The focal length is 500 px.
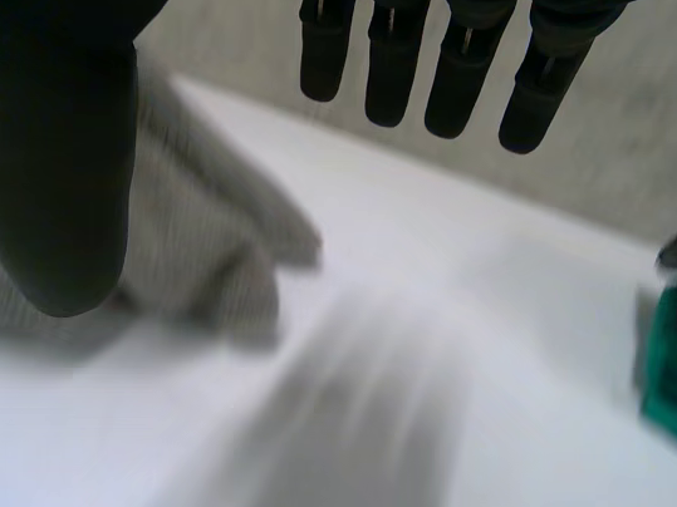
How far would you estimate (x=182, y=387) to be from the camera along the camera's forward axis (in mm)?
242

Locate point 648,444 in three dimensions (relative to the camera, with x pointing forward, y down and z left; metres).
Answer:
(0.299, 0.114, -0.183)

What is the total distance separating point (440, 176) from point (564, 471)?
0.480 meters

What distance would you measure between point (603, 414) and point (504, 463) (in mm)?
98

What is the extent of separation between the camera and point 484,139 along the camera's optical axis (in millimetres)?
670

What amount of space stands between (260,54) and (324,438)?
63.9 cm

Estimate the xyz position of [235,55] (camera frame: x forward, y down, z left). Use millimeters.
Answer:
(751, -302, 157)

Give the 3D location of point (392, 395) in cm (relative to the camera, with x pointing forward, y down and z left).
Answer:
(27.8, 8.0, -3.0)

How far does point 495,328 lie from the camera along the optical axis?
1.209 ft

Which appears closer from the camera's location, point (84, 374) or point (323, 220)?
point (84, 374)

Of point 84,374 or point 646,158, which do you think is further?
point 646,158

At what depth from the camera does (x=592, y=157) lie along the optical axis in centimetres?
63.2

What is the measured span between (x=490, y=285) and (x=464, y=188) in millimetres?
263

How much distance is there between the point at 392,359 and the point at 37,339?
0.198 metres

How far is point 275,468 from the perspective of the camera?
0.217 meters

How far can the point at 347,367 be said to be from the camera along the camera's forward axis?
0.947 feet

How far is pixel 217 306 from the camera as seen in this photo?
11.34 inches

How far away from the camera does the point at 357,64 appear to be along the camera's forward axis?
692 mm

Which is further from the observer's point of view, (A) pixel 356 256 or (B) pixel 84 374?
(A) pixel 356 256

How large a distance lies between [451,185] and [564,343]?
0.330m

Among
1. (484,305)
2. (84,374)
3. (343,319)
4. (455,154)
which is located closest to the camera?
(84,374)

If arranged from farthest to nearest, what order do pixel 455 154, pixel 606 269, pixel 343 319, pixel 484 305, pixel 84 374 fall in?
1. pixel 455 154
2. pixel 606 269
3. pixel 484 305
4. pixel 343 319
5. pixel 84 374

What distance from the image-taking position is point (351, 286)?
0.365 m
